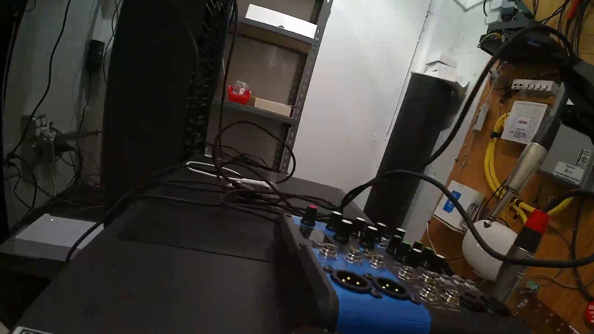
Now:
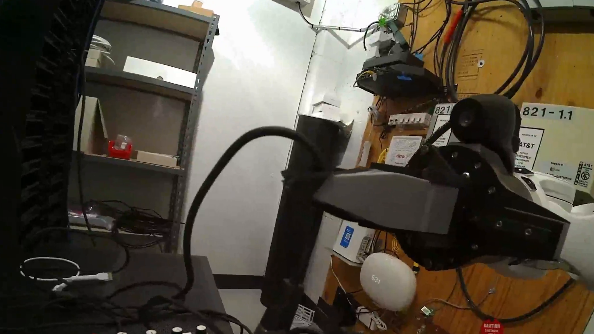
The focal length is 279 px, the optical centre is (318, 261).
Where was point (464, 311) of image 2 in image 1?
[571, 290]
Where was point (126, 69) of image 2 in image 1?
[248, 16]
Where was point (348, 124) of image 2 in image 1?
[463, 86]
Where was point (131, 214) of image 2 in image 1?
[241, 160]
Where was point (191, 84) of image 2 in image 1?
[311, 34]
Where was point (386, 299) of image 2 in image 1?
[489, 269]
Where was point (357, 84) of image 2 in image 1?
[480, 45]
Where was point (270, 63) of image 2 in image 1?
[386, 19]
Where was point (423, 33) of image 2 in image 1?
[545, 7]
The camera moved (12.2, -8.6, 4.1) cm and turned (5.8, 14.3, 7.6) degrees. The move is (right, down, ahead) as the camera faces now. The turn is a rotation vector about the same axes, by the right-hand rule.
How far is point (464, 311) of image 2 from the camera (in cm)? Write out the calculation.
Same point in image 1: (571, 290)
Lens distortion: too large to triangulate
Depth by eye ~ 96.2 cm
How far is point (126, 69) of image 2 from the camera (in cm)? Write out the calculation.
Same point in image 1: (248, 16)
Lens distortion: too large to triangulate
Depth by eye ~ 105.0 cm
